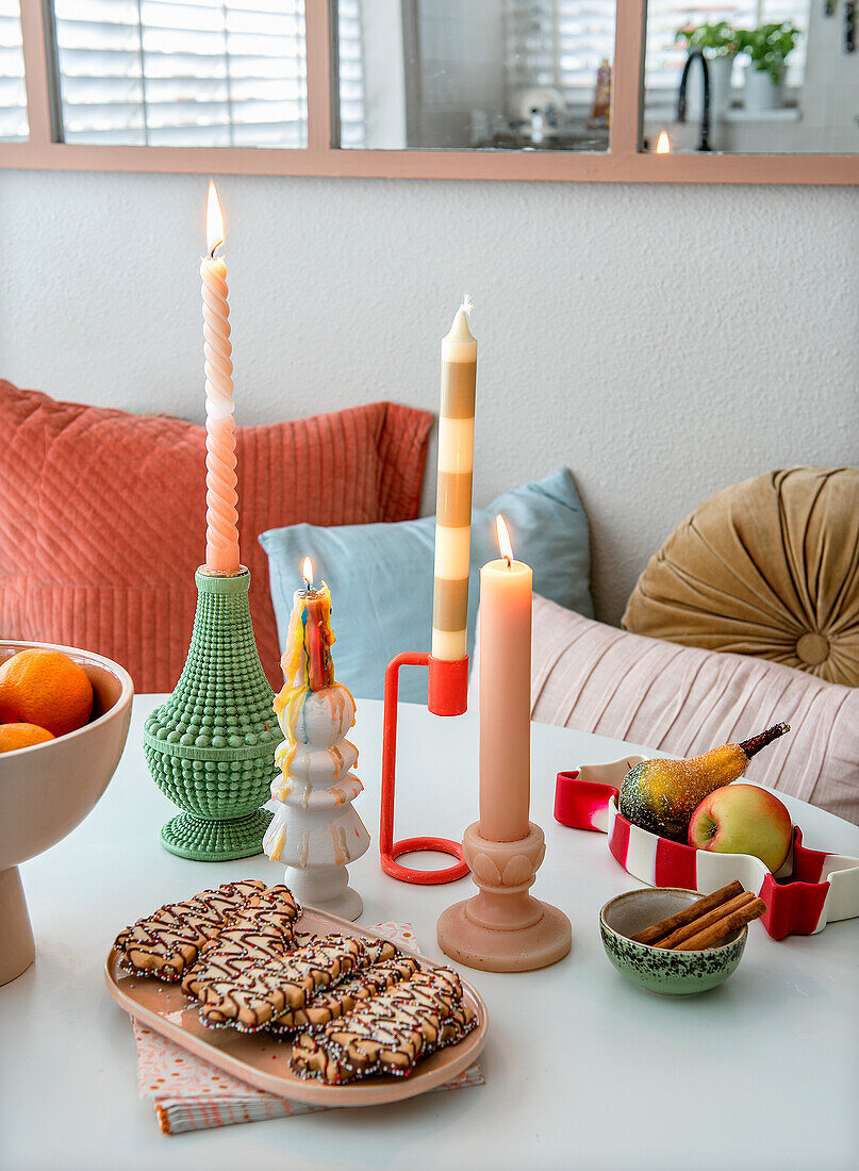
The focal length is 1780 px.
What gripper opening do I need for the striped tan and cream taper candle at (453, 490) (cm)? Just the number. 2.0
How long is the striped tan and cream taper candle at (453, 490), as best you can tell (cm)? Just the number. 23.4
Tell me the distance between the camera and the patterned napkin. I need it in cm. Just the number. 104.3
Tell me the actual length of the white ceramic tiered candle at (316, 768). I need it in cm. Just the number. 22.9
